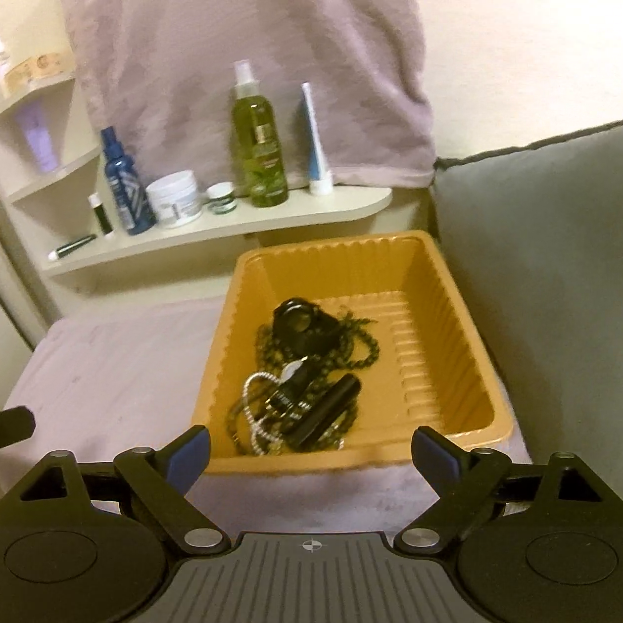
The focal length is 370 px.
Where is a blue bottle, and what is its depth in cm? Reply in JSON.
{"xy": [137, 217], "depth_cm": 42.2}
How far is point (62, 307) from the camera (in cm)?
48.6
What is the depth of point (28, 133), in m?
0.32
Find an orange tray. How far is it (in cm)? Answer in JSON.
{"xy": [431, 376], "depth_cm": 31.5}
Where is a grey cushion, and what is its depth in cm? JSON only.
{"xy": [574, 246], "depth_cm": 21.1}
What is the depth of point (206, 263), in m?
0.53
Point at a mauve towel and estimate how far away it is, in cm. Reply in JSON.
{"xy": [157, 74], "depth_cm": 33.0}
